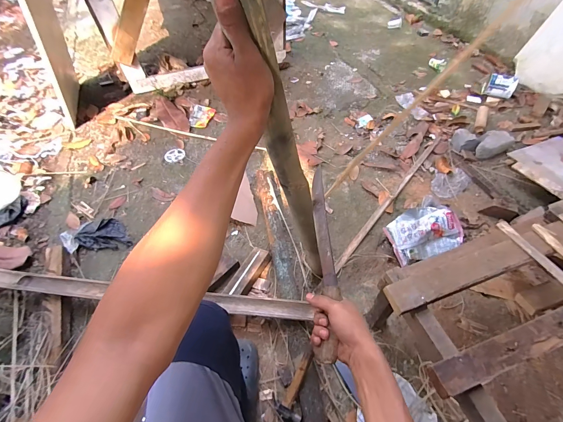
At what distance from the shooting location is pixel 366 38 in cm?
201.3

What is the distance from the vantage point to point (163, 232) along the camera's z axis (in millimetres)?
263

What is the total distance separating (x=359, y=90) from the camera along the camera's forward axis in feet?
5.471

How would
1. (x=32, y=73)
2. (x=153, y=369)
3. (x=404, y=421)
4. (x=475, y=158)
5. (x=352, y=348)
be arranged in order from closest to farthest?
(x=153, y=369) → (x=404, y=421) → (x=352, y=348) → (x=475, y=158) → (x=32, y=73)

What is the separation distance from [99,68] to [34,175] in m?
1.046

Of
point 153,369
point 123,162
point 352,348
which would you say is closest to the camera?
point 153,369

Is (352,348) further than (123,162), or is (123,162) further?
(123,162)

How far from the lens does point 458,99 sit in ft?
4.955

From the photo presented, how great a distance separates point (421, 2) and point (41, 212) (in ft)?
9.184

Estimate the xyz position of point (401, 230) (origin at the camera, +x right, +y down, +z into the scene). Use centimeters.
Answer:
(41.7, 6.6, 99.2)

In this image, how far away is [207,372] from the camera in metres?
0.395

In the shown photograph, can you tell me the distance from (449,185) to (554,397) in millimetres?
756

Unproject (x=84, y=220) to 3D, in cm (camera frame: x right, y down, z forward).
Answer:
(-83.0, 3.9, 119.7)

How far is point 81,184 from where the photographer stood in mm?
1314

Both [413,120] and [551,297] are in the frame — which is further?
[413,120]

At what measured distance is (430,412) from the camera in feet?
2.478

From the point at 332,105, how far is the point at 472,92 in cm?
73.8

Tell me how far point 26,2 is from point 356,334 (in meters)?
1.691

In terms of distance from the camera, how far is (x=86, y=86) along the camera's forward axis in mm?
1841

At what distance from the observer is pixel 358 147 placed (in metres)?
1.364

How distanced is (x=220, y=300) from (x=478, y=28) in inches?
89.20

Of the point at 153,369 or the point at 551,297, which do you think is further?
the point at 551,297

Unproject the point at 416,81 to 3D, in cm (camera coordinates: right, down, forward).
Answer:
(78.1, -75.0, 164.2)
